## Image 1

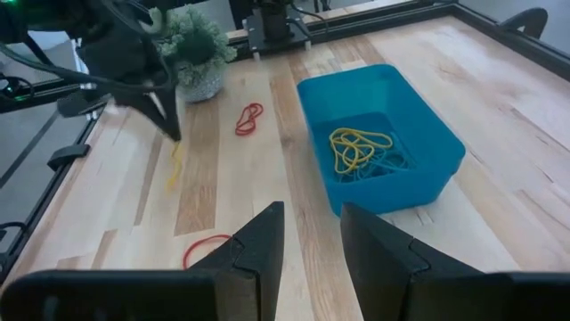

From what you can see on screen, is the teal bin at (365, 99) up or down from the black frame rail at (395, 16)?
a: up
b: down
b
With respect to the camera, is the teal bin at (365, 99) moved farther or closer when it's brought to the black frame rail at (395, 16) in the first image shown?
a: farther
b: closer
a
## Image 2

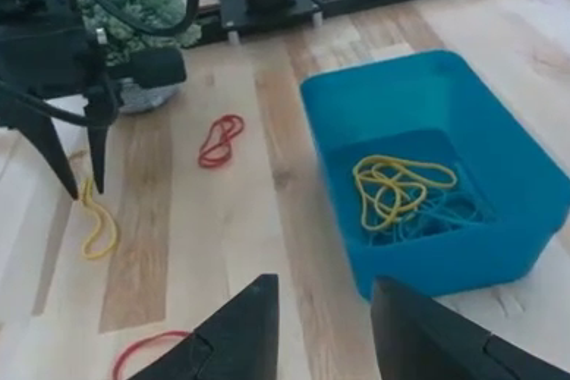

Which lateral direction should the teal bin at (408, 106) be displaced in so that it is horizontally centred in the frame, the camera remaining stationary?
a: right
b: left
b
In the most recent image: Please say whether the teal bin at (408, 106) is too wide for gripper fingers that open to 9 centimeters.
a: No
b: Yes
b
